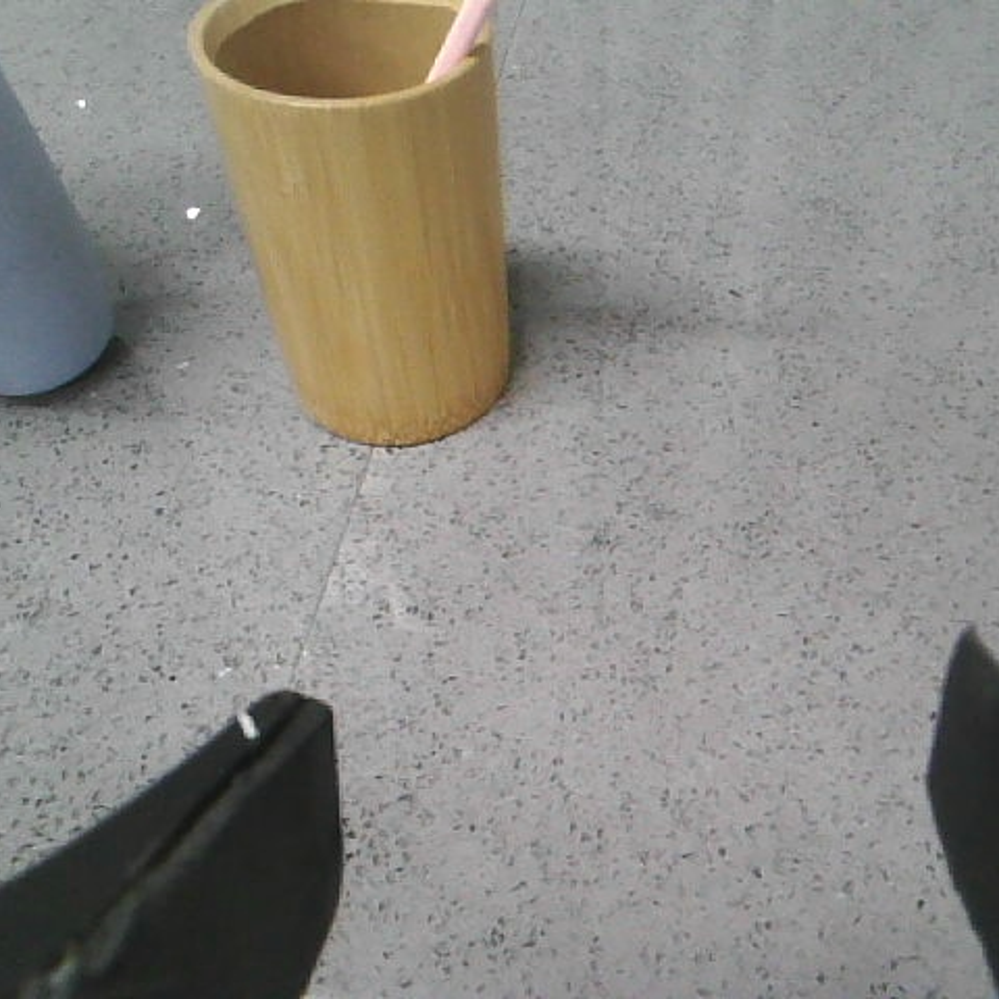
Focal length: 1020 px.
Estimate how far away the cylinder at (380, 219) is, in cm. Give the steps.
True span: about 7.6 cm
Edge pixels: (245, 226), (503, 213)
Apparent span = sqrt((503 - 245)^2 + (226 - 213)^2) = 258 px
Depth = focal length * true span / apparent span = 1020 * 7.6 / 258 = 30.0 cm
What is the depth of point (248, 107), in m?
0.265
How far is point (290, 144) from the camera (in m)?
0.269
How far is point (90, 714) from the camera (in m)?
0.295
